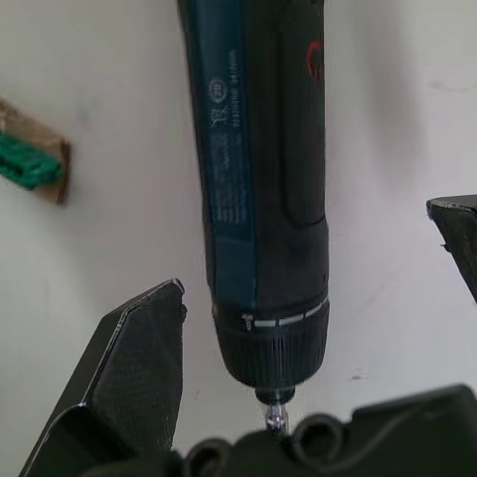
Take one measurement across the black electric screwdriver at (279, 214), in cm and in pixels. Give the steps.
Real span ≈ 3.1 cm
Opposite edges: (204, 216), (324, 213)
Span in pixels = √((324 - 204)² + (216 - 213)²) = 120 px
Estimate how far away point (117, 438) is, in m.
0.065
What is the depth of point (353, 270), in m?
0.135
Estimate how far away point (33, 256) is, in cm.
15.5
